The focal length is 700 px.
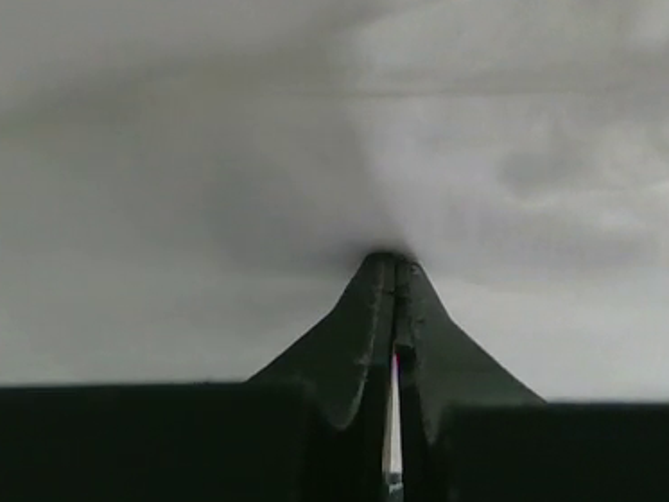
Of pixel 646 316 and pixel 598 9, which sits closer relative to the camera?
pixel 598 9

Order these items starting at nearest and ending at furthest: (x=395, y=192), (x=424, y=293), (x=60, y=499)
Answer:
1. (x=60, y=499)
2. (x=424, y=293)
3. (x=395, y=192)

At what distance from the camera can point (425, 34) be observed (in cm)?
12.9

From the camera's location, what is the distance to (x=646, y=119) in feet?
0.46

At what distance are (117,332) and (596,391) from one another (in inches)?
4.73

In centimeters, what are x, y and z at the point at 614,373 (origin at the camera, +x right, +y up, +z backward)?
(7.4, -3.2, -18.1)

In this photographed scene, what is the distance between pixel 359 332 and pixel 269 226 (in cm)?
4.9

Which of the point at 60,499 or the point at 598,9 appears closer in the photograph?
the point at 60,499

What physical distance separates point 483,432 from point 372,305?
0.08 m

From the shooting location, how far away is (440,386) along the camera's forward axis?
8.2cm

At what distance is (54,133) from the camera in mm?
130

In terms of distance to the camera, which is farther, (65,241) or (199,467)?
(65,241)

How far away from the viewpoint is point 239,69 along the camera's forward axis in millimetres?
129

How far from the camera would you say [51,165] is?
0.13m

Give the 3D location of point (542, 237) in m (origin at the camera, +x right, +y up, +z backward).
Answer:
(0.047, 0.003, -0.154)

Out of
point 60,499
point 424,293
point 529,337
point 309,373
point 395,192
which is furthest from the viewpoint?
point 529,337

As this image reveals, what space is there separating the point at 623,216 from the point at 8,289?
130 millimetres

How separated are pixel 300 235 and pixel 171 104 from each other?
1.46 inches

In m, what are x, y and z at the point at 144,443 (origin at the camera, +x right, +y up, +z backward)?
(-0.008, -0.009, -0.033)

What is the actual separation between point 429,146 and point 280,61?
3.4 cm

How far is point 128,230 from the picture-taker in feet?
0.46

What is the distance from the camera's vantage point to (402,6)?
0.414 ft

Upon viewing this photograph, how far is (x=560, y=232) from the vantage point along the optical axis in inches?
6.07
